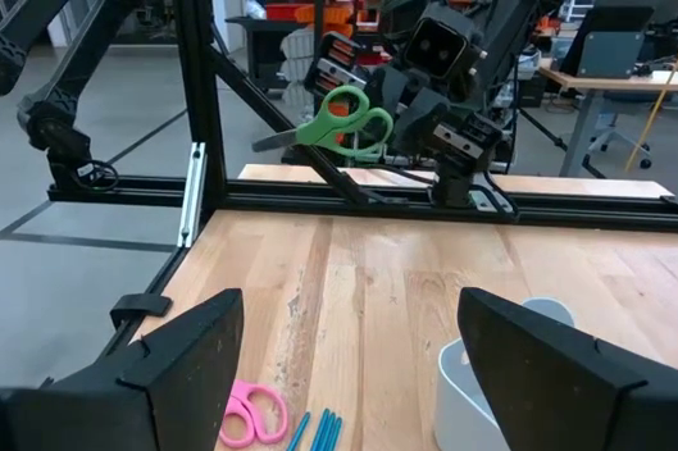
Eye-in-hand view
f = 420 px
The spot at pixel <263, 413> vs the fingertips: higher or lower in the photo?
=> The spot at pixel <263, 413> is lower in the photo.
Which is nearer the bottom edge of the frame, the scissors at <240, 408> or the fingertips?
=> The scissors at <240, 408> is closer to the bottom edge than the fingertips.
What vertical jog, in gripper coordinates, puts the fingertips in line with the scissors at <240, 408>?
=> It's 20 cm down in the gripper's frame.
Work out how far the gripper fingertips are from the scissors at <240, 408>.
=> I'd put it at 27 cm.
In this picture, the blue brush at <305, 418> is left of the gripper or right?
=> It's left for the blue brush at <305, 418>.
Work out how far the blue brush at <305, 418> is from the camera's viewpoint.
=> Looks like 34 cm.
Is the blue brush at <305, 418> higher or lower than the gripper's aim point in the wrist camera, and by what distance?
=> Should be 20 cm down.
